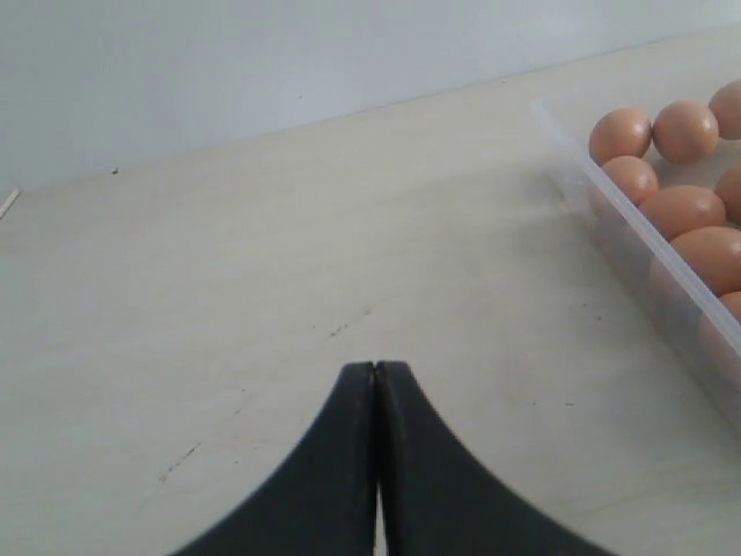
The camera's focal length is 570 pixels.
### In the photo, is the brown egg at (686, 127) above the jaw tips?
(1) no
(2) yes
(2) yes

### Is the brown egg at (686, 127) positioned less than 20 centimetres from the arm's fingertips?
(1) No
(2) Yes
(1) No

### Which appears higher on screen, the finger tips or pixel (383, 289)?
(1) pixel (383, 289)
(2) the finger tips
(1) pixel (383, 289)

